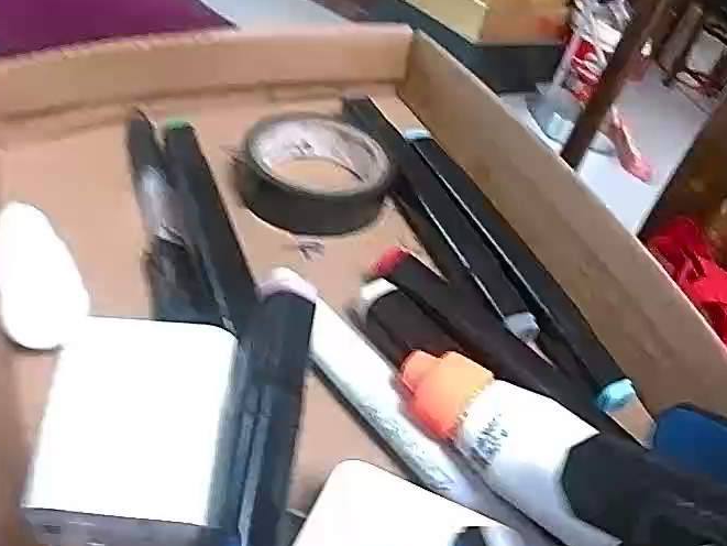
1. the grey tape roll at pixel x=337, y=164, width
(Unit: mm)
57mm
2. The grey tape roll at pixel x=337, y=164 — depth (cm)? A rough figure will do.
27cm
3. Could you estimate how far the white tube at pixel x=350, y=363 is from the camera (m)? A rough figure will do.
0.19m
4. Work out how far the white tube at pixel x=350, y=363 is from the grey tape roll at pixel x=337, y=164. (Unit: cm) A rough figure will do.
11cm
